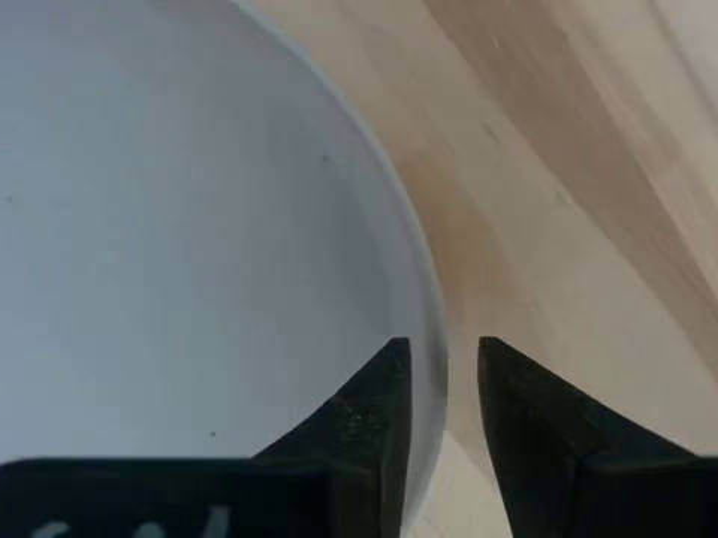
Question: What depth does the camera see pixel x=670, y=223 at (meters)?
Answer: approximately 0.135 m

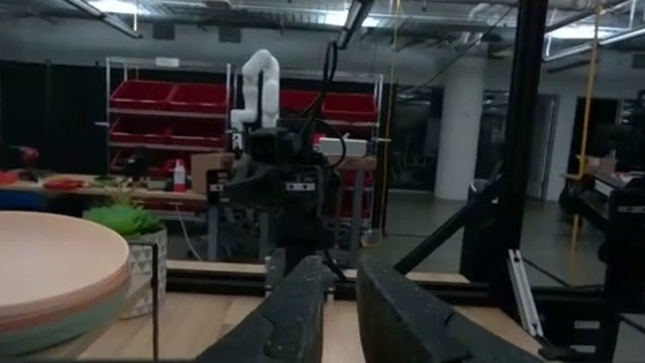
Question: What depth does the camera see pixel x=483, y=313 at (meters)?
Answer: approximately 0.743 m

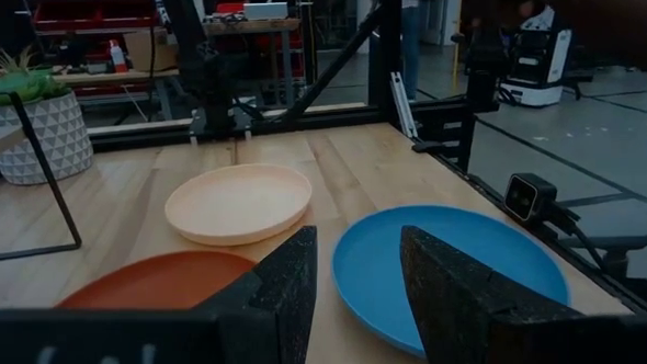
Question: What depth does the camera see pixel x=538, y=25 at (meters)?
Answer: approximately 3.306 m

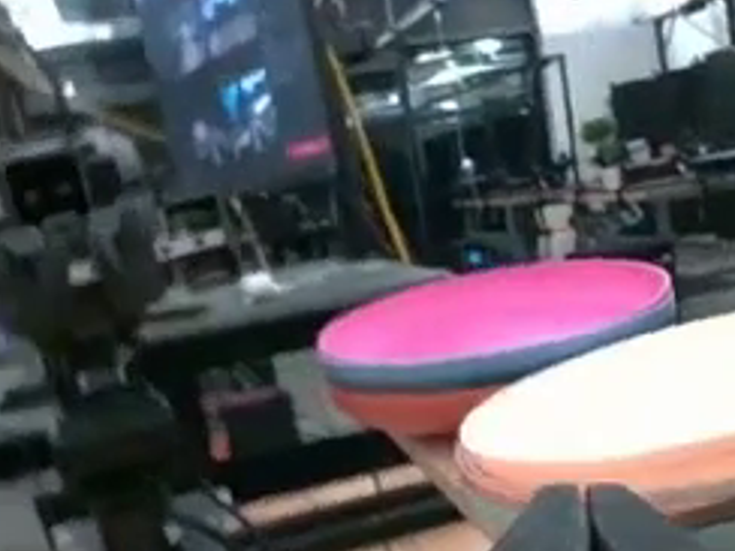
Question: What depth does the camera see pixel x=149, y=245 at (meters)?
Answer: approximately 0.600 m

